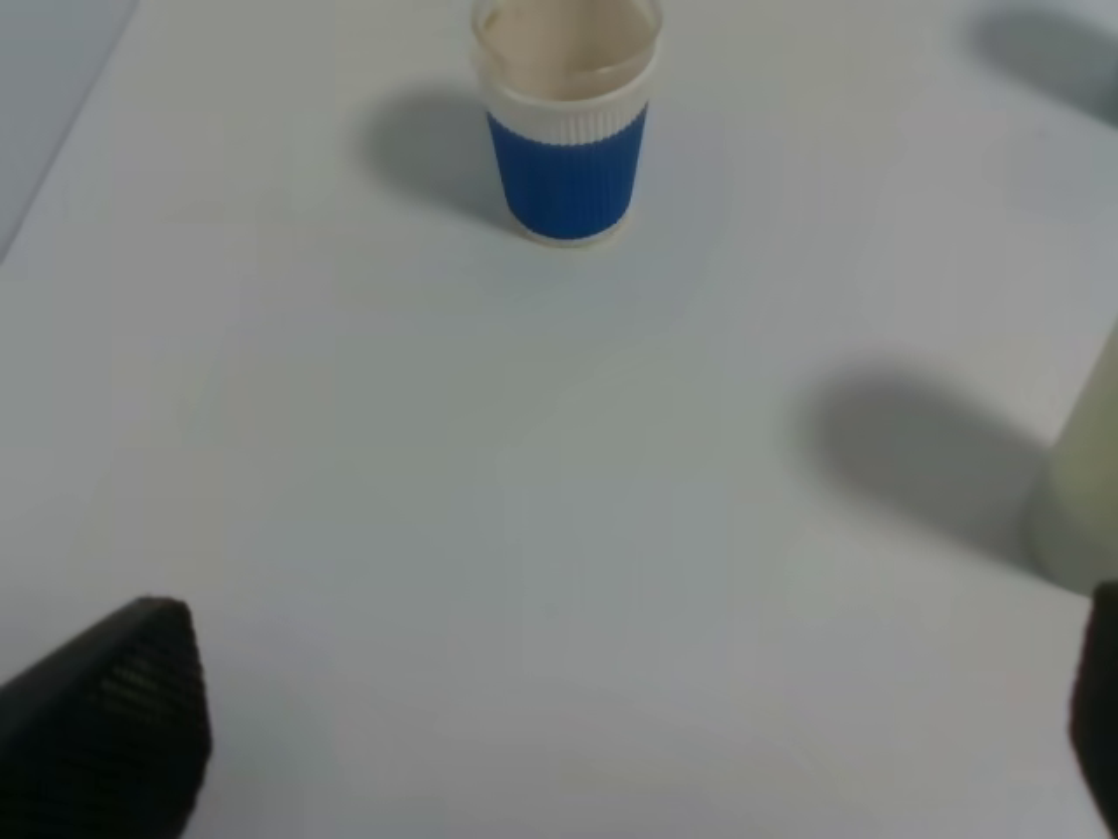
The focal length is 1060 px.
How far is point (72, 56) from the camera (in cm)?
48.9
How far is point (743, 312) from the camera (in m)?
0.429
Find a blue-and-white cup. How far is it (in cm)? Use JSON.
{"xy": [572, 56], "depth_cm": 41.1}
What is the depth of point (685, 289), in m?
0.437
